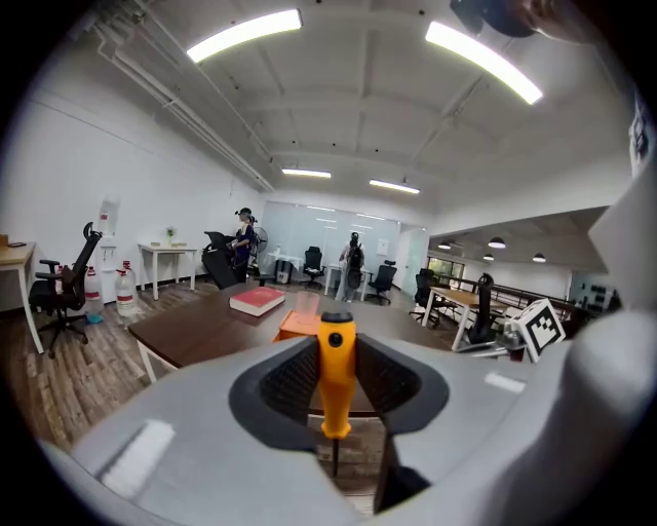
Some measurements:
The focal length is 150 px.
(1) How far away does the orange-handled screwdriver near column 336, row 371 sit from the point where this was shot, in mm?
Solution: 99 mm
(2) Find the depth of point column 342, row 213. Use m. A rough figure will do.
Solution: 4.34 m
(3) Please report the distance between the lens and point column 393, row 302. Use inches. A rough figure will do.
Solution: 145 in
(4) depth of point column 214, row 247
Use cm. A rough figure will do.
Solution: 110 cm
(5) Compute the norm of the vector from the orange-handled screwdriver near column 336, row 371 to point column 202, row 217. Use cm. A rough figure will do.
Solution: 368 cm
